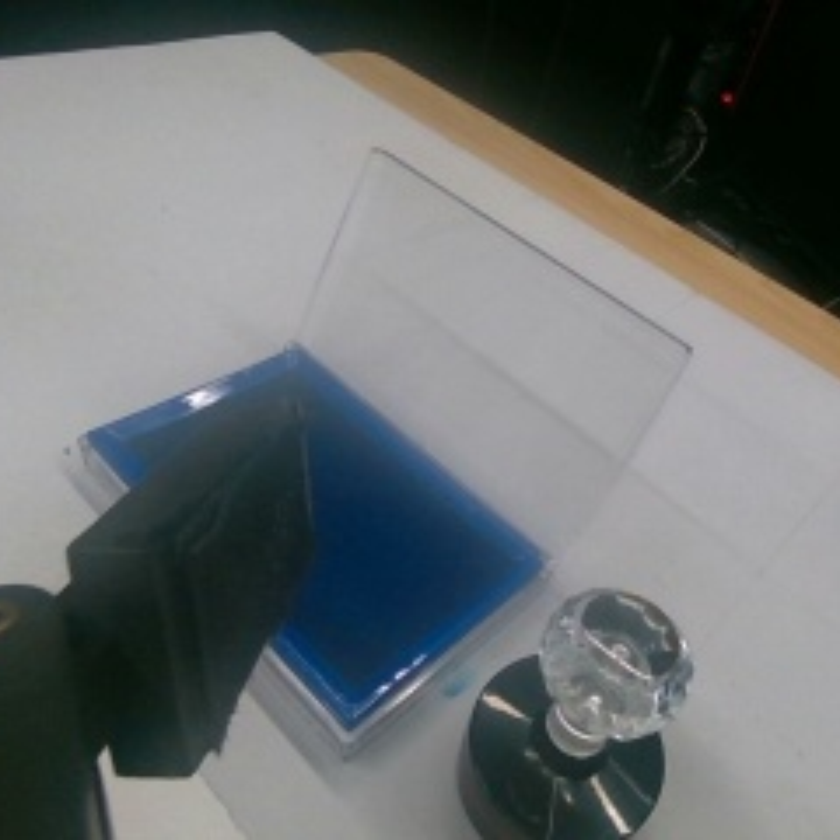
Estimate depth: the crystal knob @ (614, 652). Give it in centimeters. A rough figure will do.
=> 16 cm
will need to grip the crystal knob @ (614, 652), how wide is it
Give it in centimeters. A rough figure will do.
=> 3 cm
